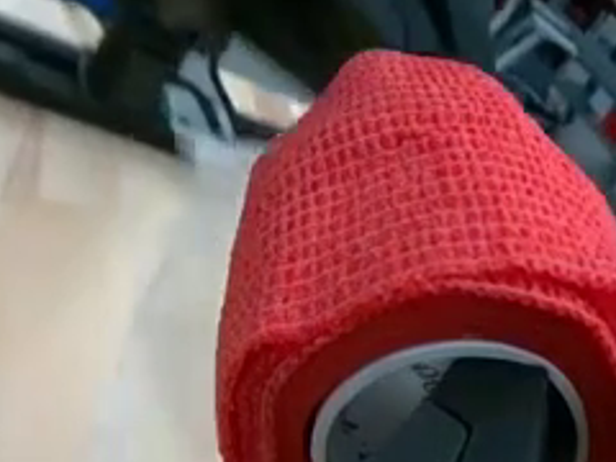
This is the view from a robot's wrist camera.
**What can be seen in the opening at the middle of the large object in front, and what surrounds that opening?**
A pale ring lines the opening in the red roll, and dark and grey shapes with some printed marks show inside it.

**20 cm: is the roll @ column 429, row 288 farther than that from the camera?**
no

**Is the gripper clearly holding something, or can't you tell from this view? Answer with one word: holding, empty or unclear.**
Unclear

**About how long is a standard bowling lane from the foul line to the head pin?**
A standard bowling lane is 60 feet, or about 18.3 metres, from the foul line to the head pin.

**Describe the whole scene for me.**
A large roll of red, grid-textured wrap fills much of the right side, close to the camera. To its left is a pale, light-coloured surface that is out of focus. The background along the top is blurry, with dark and grey objects that are hard to make out.

**Tell me the distance from the viewpoint to the point at column 180, row 50. Answer in centimeters. Answer in a sentence.**
The camera is 61.3 cm from the point at column 180, row 50.

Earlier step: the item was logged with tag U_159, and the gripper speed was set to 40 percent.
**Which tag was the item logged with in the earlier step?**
Tag U_159

